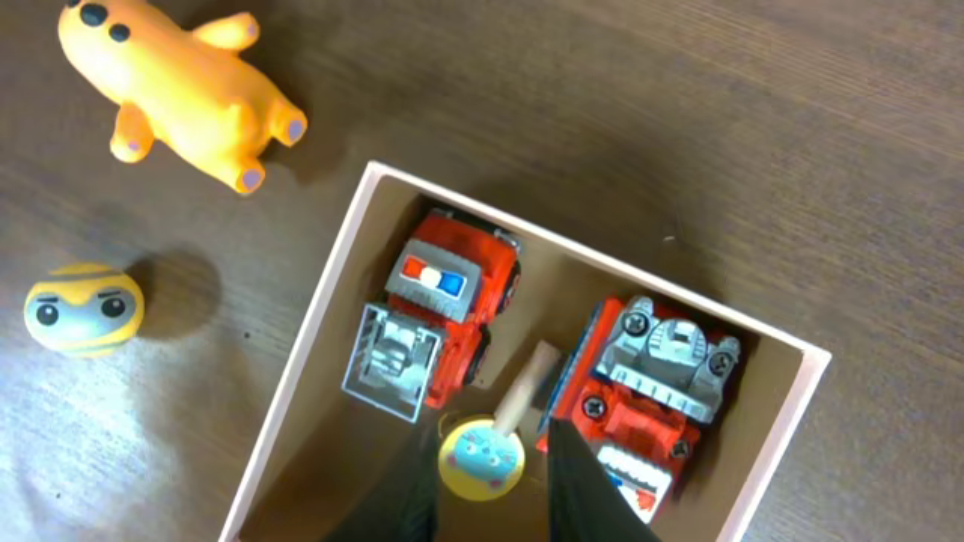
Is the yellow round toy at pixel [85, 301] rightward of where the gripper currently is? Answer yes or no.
no

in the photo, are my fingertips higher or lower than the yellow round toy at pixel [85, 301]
The fingertips are lower in the photo.

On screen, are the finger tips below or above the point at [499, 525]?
The finger tips appear above the point at [499, 525] in the 2D image.

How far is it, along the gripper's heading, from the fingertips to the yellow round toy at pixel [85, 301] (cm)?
Around 17.8cm forward.

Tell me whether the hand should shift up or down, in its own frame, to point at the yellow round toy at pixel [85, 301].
Move the gripper down.

